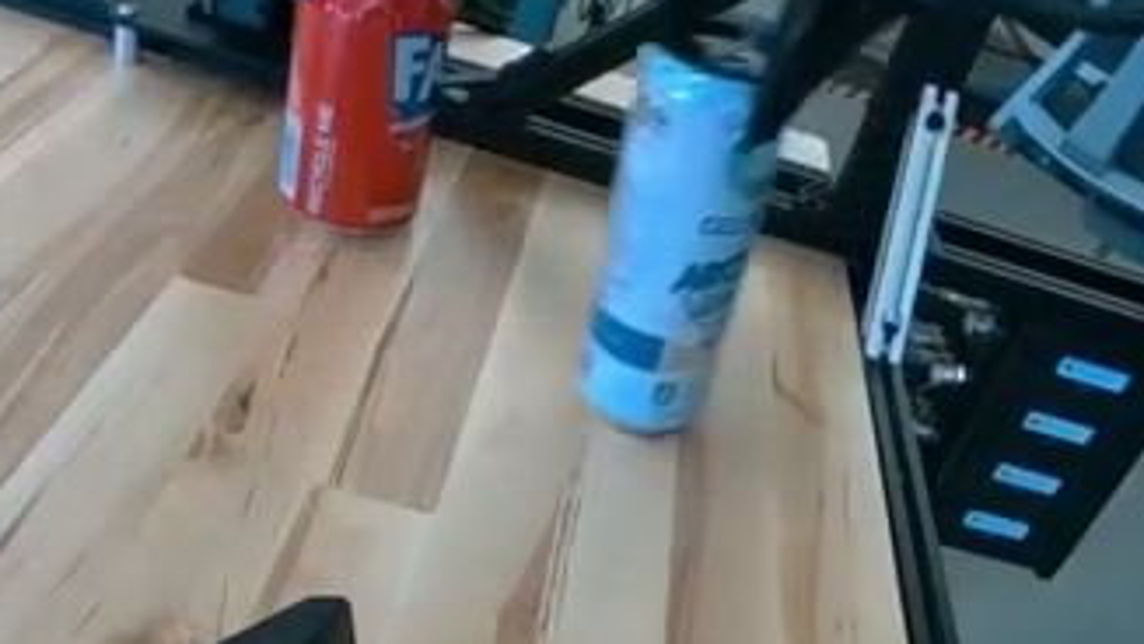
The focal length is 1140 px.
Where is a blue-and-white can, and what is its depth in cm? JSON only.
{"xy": [690, 183], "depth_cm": 40.9}
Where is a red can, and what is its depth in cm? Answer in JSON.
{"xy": [372, 22], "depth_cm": 47.2}
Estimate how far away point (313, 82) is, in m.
0.49
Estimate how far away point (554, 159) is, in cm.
65.8
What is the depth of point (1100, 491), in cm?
76.3
